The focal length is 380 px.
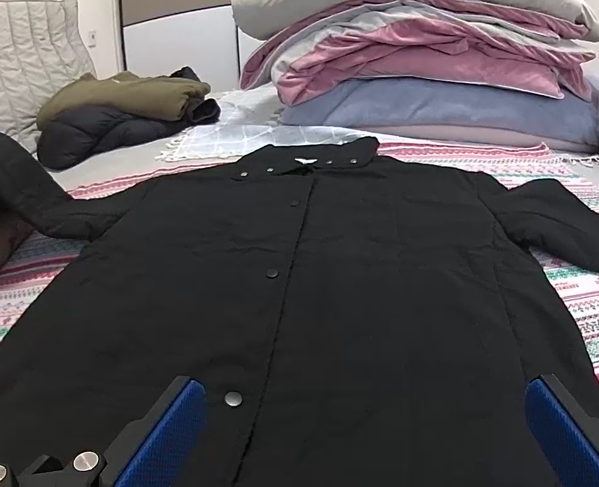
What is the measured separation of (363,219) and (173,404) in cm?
40.2

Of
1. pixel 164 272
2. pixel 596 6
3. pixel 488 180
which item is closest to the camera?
pixel 164 272

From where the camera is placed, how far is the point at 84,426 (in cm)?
22.5

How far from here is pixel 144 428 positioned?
0.089 meters

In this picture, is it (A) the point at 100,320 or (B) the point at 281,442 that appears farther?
(A) the point at 100,320

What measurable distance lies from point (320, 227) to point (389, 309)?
16.4cm

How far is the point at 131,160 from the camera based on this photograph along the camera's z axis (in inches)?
32.81

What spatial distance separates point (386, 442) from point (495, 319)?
17.0cm

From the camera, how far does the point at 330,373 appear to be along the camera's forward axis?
11.28 inches

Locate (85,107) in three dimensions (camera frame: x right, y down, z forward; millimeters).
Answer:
(-634, -390, 934)

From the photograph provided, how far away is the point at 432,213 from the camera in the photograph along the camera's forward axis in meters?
0.482

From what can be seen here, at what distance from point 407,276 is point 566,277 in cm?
20.6

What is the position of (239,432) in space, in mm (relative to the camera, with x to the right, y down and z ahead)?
(-46, 128, 239)

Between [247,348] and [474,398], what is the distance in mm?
189

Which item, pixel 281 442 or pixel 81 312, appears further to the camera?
pixel 81 312

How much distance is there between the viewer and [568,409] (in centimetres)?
8.1

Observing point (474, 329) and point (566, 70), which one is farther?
point (566, 70)

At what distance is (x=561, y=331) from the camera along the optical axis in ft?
0.964

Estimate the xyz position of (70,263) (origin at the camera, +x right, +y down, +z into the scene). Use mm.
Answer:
(-307, 21, 441)

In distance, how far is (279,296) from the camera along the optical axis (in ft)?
1.228

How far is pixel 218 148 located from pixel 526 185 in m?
0.614

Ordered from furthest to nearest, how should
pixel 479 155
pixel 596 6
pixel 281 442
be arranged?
pixel 596 6 > pixel 479 155 > pixel 281 442

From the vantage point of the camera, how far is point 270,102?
1040 mm
